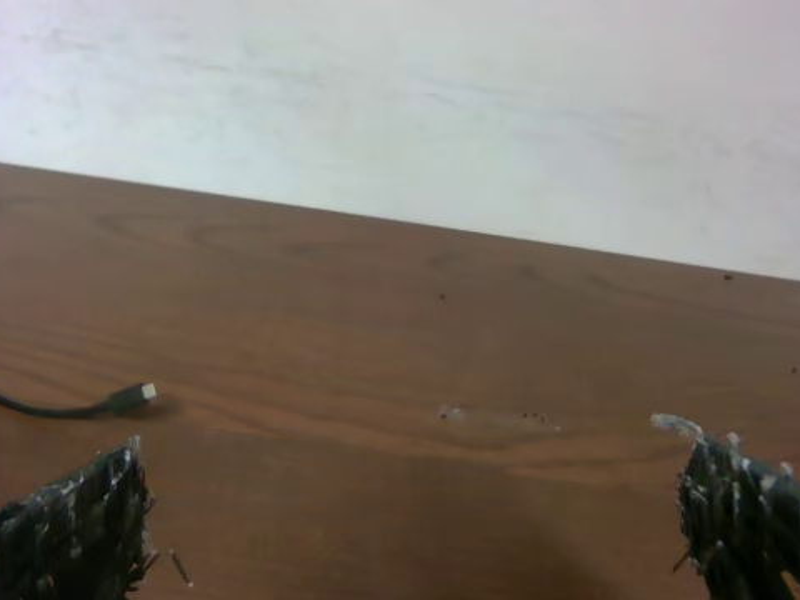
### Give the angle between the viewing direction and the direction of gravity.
Roughly 59°.

